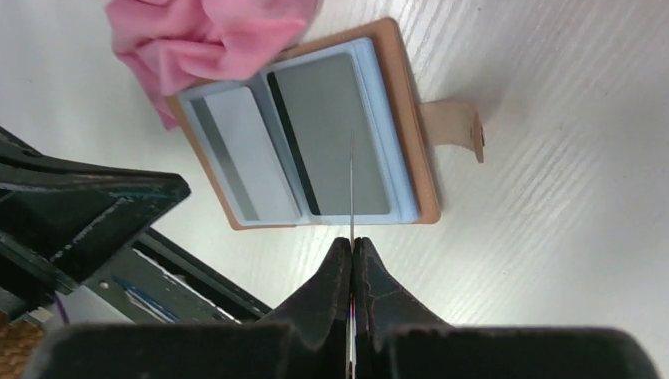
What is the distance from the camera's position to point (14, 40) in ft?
1.146

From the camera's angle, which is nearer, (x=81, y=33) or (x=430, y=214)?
(x=430, y=214)

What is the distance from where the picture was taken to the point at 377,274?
10.5cm

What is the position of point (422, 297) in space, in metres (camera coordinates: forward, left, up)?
(0.261, -0.054, -0.066)

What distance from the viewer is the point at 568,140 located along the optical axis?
0.588 ft

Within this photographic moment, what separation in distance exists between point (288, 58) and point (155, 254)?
0.250 metres

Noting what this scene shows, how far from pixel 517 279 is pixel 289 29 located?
17.2 cm

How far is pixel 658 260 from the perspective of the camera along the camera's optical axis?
18.2 cm

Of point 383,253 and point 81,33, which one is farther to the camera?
point 81,33

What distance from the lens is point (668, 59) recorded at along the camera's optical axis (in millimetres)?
150

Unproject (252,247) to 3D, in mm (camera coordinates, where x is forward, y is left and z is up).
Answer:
(321, 60, -43)

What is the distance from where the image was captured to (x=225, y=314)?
1.245 ft

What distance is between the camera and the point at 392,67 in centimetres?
20.0

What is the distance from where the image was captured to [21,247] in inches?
8.68

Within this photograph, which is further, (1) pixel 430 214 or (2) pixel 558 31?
(1) pixel 430 214

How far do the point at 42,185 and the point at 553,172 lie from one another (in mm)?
245

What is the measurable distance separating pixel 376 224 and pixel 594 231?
0.355 feet

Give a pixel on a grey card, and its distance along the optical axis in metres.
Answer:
(335,135), 0.229 metres

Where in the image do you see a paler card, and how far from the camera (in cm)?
[250,155], 26.5 cm
